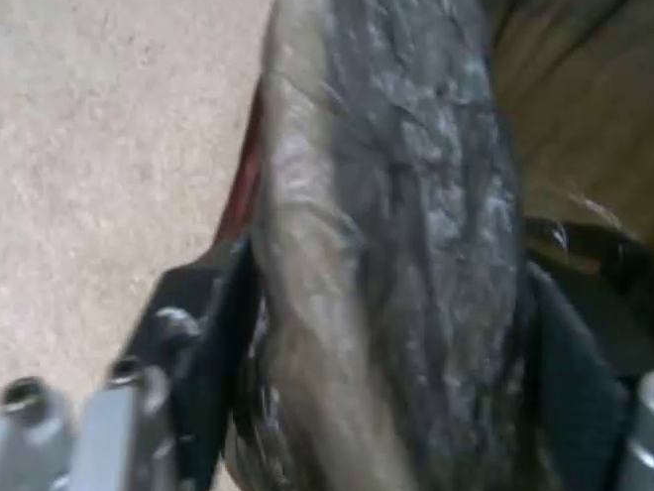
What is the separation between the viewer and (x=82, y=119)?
13.15 inches

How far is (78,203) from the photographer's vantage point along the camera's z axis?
312 millimetres

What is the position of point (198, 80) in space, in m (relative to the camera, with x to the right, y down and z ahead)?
(-0.094, -0.091, 0.360)

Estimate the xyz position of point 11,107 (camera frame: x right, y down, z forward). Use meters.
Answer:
(-0.216, -0.071, 0.329)

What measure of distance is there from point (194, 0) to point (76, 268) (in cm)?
18.6

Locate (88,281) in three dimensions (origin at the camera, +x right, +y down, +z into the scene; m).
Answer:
(-0.147, 0.017, 0.296)

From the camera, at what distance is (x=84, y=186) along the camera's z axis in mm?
317

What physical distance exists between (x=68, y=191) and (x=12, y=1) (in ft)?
0.448

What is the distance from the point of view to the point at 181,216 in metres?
0.321

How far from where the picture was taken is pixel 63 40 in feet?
1.164

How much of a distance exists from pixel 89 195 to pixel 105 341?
0.077 m

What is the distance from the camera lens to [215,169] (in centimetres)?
33.5

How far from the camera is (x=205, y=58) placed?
0.368 metres

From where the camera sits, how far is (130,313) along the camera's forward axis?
294 mm

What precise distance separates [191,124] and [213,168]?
32 millimetres

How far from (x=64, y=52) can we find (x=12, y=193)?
0.301ft

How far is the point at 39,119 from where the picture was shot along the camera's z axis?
329mm

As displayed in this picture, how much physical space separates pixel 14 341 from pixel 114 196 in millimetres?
88
